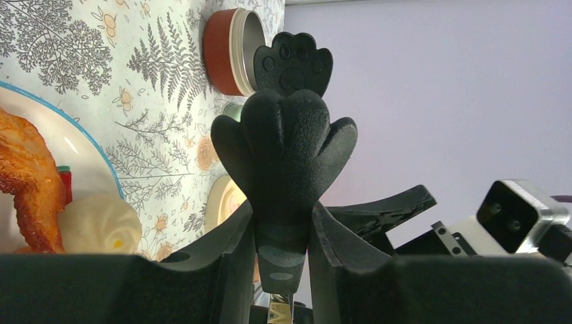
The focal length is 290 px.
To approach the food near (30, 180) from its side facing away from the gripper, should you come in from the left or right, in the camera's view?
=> Left
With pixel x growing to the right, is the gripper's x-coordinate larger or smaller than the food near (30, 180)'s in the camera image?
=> Larger
